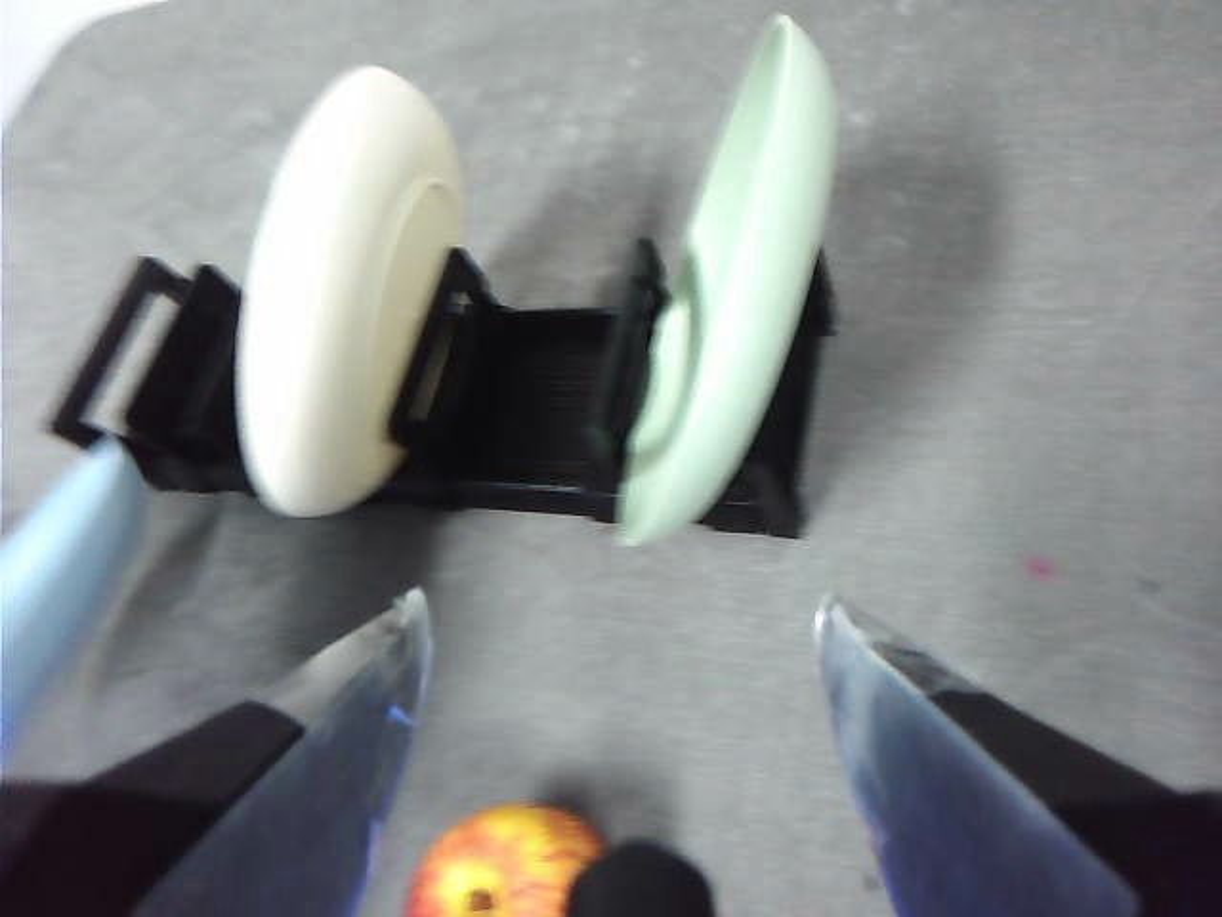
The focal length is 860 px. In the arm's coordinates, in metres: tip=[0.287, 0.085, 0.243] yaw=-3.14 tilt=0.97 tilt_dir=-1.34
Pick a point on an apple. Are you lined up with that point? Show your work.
Apple: at (501, 860)
Where the gripper would land if lowered vertically: (814, 847)
Offset right in the image ≈ -0.097 m
Offset up in the image ≈ -0.009 m
Image right, in the arm's axes = (cos(yaw), sin(yaw)) = (cos(-3.14), sin(-3.14)) = (-1.000, -0.002)
Image up, in the arm's axes = (-sin(yaw), cos(yaw)) = (0.002, -1.000)
Move = offset right * image right + offset up * image up = -0.097 * (-1.000, -0.002) + (-0.009) * (0.002, -1.000) = (0.097, 0.009) m
New position = tip + move = (0.287, 0.085) + (0.097, 0.009) = (0.384, 0.094) m
Length of the move = sqrt(0.097^2 + 0.009^2) = 0.097 m
Lined up (within 0.02 m)? 0.097 >= 0.02, so no
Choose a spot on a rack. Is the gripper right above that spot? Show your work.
Rack: at (526, 411)
Where the gripper would land if lowered vertically: (814, 847)
Offset right in the image ≈ -0.126 m
Offset up in the image ≈ 0.212 m
Image right, in the arm's axes = (cos(yaw), sin(yaw)) = (cos(-3.14), sin(-3.14)) = (-1.000, -0.002)
Image up, in the arm's axes = (-sin(yaw), cos(yaw)) = (0.002, -1.000)
Move = offset right * image right + offset up * image up = -0.126 * (-1.000, -0.002) + 0.212 * (0.002, -1.000) = (0.126, -0.212) m
New position = tip + move = (0.287, 0.085) + (0.126, -0.212) = (0.413, -0.127) m
Length of the move = sqrt(0.126^2 + (-0.212)^2) = 0.247 m
Lined up (within 0.02 m)? 0.247 >= 0.02, so no
